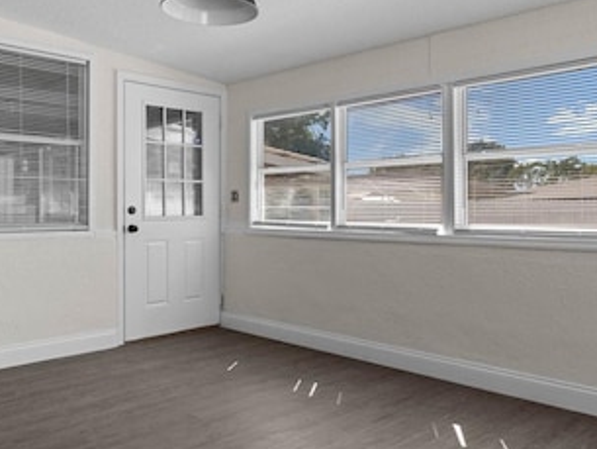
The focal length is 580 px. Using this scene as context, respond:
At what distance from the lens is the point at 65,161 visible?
5.08 m

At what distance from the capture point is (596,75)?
350cm

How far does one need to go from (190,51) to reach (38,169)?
64.2 inches

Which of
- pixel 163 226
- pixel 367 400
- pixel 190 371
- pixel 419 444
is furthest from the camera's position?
pixel 163 226

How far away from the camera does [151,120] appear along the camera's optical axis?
18.3 ft

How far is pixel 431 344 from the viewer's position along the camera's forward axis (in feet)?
14.1

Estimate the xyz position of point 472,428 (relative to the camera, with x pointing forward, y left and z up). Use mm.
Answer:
(3299, -1007, -1163)

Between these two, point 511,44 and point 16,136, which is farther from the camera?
point 16,136

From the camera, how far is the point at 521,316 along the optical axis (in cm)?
378

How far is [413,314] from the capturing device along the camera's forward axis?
174 inches

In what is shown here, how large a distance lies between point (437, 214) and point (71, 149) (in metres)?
3.17

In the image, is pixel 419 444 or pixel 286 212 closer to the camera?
pixel 419 444

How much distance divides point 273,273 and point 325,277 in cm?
69

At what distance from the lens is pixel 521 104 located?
152 inches

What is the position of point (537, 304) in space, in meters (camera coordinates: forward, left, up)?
(3.70, -1.57, -0.52)

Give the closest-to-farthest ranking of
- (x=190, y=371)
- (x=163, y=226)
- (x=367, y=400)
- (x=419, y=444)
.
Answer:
1. (x=419, y=444)
2. (x=367, y=400)
3. (x=190, y=371)
4. (x=163, y=226)

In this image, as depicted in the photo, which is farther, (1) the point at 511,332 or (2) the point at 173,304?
(2) the point at 173,304

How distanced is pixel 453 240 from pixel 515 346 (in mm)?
844

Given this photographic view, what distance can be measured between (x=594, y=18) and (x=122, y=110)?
12.9 ft

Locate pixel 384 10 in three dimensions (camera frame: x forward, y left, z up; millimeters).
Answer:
(3961, -612, 1499)

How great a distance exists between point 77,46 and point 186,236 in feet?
6.55

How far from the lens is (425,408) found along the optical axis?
3635 mm

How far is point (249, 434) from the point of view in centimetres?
329
